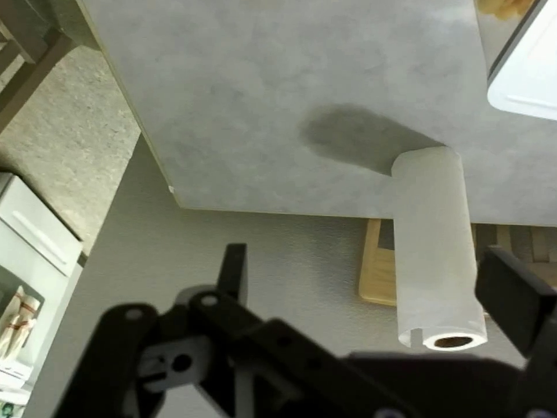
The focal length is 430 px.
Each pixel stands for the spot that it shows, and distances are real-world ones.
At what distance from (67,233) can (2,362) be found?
2.576 ft

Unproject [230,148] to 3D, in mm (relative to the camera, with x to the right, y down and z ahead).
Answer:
(-80, -101, 713)

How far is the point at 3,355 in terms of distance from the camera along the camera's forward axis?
2.315m

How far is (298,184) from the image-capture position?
76.8 centimetres

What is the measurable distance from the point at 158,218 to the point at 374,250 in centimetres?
48.3

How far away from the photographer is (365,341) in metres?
0.766

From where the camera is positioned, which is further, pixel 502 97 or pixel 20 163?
pixel 20 163

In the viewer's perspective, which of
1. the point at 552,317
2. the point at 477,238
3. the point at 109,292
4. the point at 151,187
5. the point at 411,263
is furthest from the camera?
the point at 151,187

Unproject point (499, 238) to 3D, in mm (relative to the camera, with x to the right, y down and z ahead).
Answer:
(424, 56, 808)

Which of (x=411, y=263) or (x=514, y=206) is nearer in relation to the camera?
(x=411, y=263)

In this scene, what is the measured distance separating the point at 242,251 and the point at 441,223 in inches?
19.31

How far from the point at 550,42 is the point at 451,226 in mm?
299

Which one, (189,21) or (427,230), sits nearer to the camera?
(189,21)

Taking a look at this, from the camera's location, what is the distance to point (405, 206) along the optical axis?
0.619 meters

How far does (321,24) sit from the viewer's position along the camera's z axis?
508 millimetres

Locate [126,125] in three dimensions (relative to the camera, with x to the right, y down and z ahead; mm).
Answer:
(-653, -359, 1853)

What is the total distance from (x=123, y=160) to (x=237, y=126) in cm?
156.1

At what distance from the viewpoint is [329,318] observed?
80.1 cm

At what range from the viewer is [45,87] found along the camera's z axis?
1.742 metres

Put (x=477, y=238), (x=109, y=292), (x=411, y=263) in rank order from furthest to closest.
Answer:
(x=109, y=292)
(x=477, y=238)
(x=411, y=263)

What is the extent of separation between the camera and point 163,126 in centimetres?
69.3

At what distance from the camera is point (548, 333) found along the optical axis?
0.093 metres

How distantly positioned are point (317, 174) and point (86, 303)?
0.556 meters
